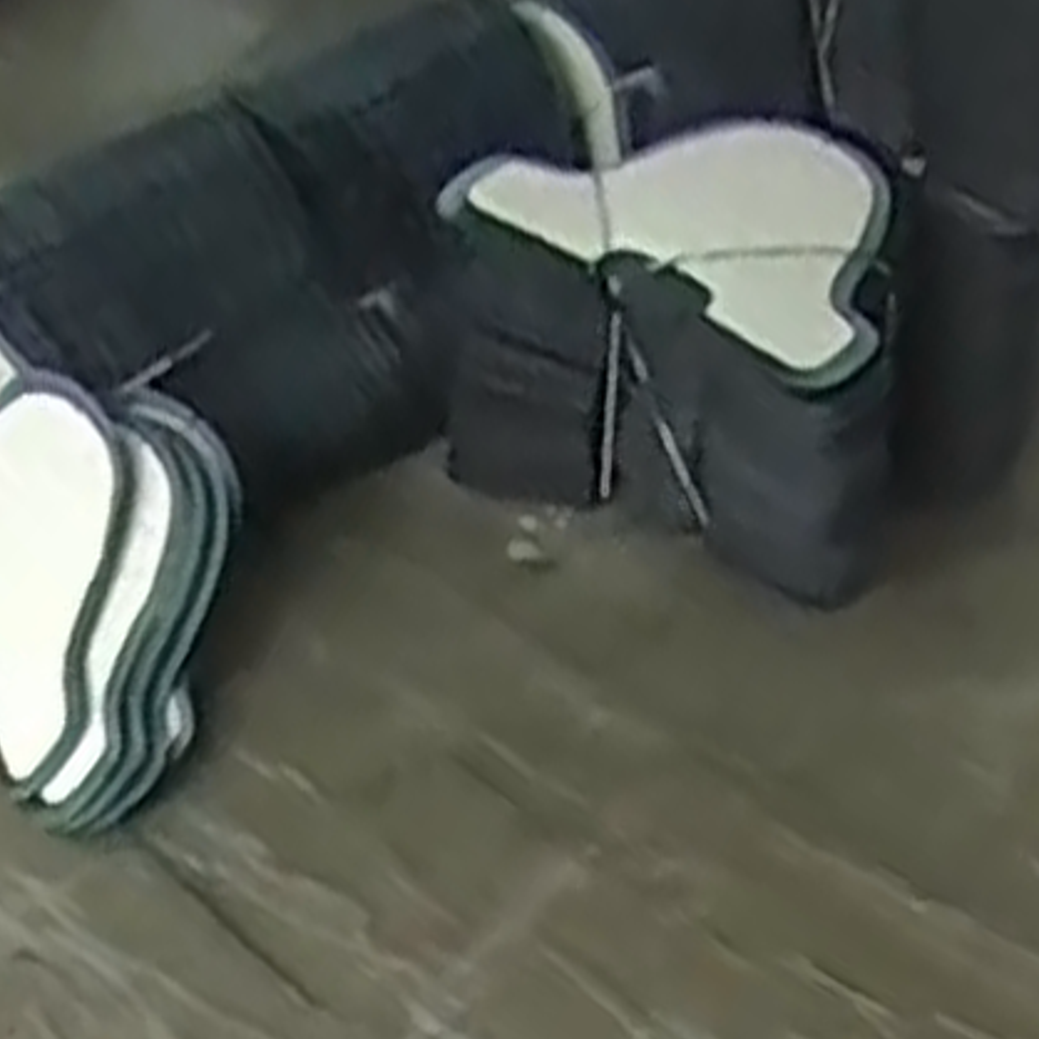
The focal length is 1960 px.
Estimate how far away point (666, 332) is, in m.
0.517
